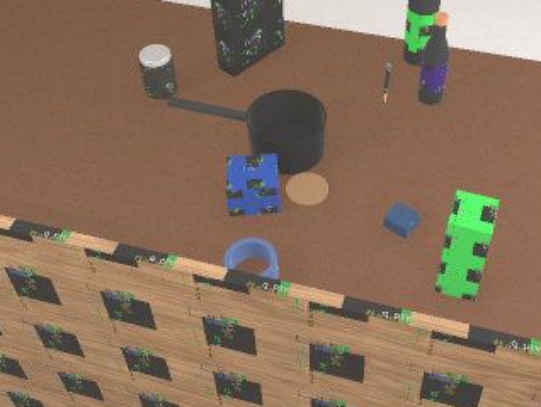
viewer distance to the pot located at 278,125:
1.63 meters
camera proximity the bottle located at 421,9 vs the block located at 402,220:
The block
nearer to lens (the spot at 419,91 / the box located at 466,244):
The box located at 466,244
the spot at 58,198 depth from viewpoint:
1.52 meters
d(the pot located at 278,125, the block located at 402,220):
0.39 meters
